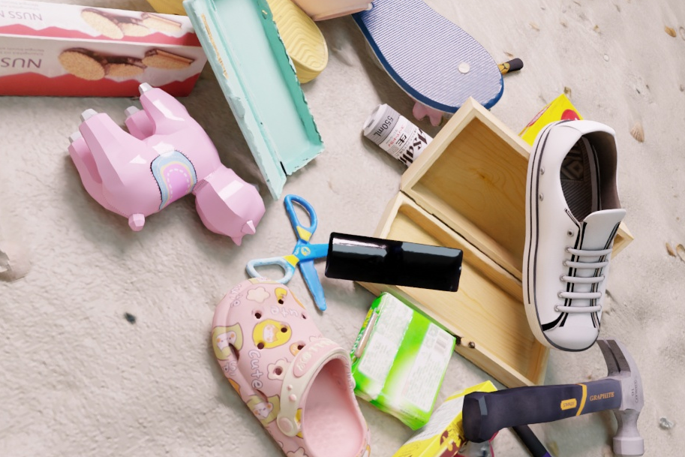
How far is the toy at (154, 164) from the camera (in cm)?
59.8
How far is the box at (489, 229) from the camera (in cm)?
77.7
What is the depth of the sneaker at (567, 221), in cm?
70.5
